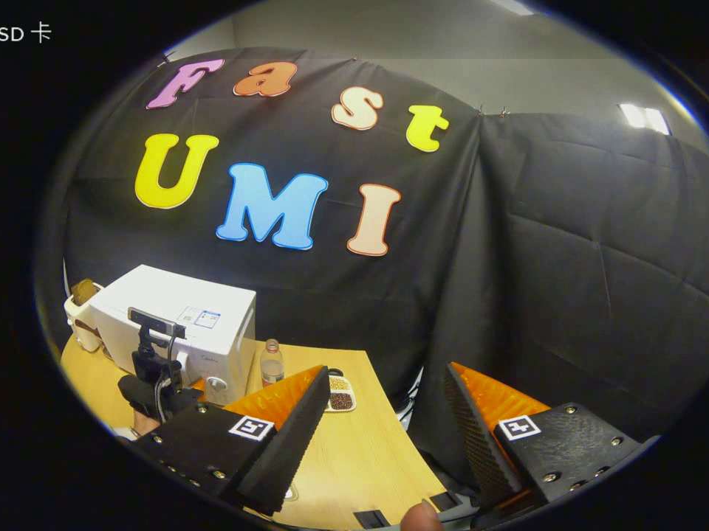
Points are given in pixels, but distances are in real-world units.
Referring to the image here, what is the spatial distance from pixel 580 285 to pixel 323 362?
32.95 inches

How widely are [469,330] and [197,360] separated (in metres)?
0.83

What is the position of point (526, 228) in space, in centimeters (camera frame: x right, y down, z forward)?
(55.7, -14.3, 62.0)

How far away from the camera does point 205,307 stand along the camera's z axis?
46.1cm

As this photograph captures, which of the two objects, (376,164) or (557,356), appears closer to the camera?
(557,356)

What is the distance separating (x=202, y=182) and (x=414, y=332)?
3.491 feet

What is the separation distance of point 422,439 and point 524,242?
3.560ft

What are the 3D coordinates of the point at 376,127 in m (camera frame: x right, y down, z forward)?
(0.059, -0.571, 0.726)

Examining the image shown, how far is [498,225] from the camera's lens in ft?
2.44

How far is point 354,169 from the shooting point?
751mm

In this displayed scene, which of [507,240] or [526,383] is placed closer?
[526,383]

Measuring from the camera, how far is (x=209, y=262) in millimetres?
687

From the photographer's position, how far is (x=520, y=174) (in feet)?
2.13

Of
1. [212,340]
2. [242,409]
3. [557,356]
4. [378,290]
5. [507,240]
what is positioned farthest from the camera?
[378,290]

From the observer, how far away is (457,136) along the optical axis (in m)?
0.82

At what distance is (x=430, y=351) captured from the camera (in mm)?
869

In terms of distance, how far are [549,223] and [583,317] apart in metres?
0.35

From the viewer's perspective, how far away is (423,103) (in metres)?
0.74

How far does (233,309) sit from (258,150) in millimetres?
549

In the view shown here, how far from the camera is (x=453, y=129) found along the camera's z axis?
81.0 centimetres

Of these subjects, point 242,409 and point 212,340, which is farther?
point 212,340

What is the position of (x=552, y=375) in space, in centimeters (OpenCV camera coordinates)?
(57.5, 37.9, 44.0)

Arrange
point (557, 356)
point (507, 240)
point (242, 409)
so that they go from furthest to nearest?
point (507, 240)
point (557, 356)
point (242, 409)
